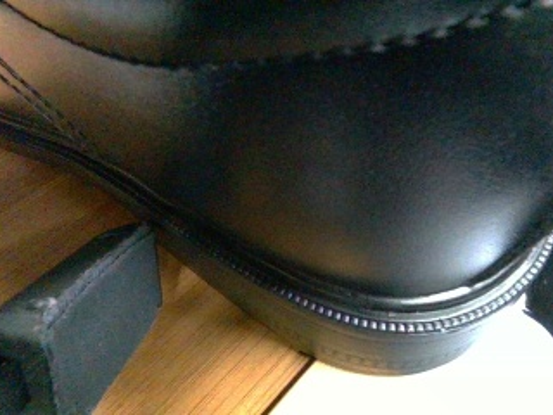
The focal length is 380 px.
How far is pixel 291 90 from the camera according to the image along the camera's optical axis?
46mm

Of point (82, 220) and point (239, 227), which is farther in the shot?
point (82, 220)

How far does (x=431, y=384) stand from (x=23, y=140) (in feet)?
0.417

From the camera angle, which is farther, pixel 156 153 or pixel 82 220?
pixel 82 220

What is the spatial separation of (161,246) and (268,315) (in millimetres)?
39

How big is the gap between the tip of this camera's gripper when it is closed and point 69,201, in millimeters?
90

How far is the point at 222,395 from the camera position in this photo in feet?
0.319

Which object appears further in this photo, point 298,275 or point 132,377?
point 132,377

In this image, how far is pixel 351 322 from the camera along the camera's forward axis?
0.067m

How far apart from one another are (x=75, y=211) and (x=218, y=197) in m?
0.079

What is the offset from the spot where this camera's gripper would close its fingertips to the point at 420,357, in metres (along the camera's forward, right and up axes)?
(-0.037, 0.010, -0.024)

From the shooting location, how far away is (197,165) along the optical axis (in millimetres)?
66

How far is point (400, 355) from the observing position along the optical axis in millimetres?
74

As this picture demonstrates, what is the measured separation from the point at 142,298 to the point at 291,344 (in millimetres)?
41

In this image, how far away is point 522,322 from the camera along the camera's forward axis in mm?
105

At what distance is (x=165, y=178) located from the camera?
0.250 ft

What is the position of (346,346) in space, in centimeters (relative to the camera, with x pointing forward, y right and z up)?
(7.4, 1.4, -2.8)

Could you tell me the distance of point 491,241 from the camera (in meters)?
0.058

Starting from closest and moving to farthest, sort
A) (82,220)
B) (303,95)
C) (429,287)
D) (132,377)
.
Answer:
(303,95) < (429,287) < (132,377) < (82,220)

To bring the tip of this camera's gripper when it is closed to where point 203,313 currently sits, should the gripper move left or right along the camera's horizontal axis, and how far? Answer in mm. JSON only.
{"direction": "left", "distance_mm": 40}

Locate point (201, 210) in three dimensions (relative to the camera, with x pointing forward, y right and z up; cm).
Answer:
(7.7, -1.5, -0.1)

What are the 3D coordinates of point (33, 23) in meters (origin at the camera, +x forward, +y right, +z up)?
(0.064, -0.039, 0.030)

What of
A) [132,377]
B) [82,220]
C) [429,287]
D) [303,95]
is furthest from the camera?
[82,220]

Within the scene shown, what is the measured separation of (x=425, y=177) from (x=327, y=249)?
0.023 metres

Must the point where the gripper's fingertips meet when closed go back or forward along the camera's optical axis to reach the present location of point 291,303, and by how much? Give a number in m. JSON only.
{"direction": "back", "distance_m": 0.041}

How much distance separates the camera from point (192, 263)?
0.090 metres
